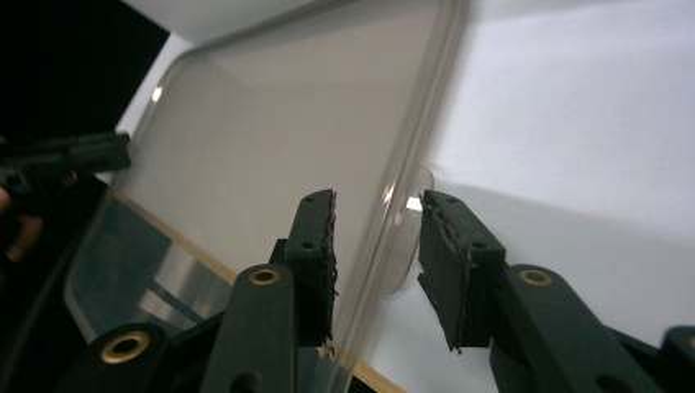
Estimate the true distance between point [436, 112] and point [402, 311]. Answer: 3 inches
camera to point [259, 53] longer than camera to point [318, 48]? Reply YES or NO. Answer: YES
Judging from the image, how far is point [318, 48] from point [671, 320]? Answer: 7 inches
what is distance of point [538, 71] to the camera Answer: 4 inches
How far is point [538, 71] away from point [259, 53]? Answer: 7 inches
